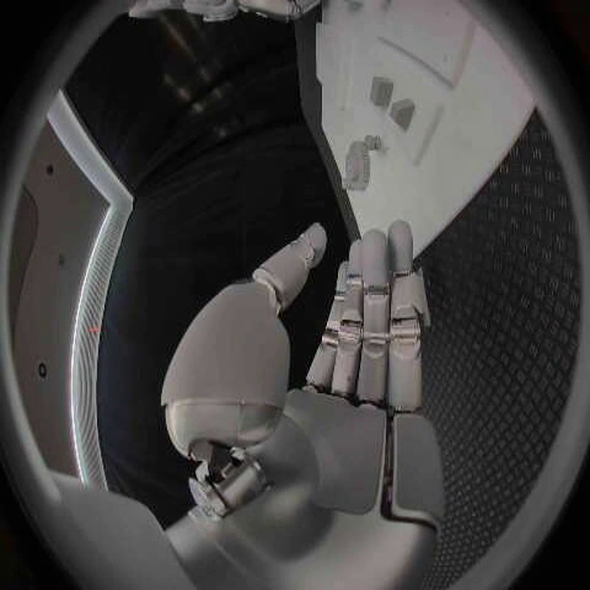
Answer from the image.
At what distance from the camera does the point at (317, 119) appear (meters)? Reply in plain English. In this image, the depth of the point at (317, 119) is roughly 0.371 meters.
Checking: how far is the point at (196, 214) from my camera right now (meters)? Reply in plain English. The camera is separated from the point at (196, 214) by 1.072 meters.
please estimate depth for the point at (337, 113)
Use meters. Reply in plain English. The range from the camera to the point at (337, 113) is 0.233 meters.
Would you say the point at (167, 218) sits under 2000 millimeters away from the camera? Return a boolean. true
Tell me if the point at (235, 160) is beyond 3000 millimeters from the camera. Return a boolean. false
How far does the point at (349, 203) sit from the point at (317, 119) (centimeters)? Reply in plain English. Between the point at (317, 119) and the point at (349, 203), the distance is 26.3 centimeters.
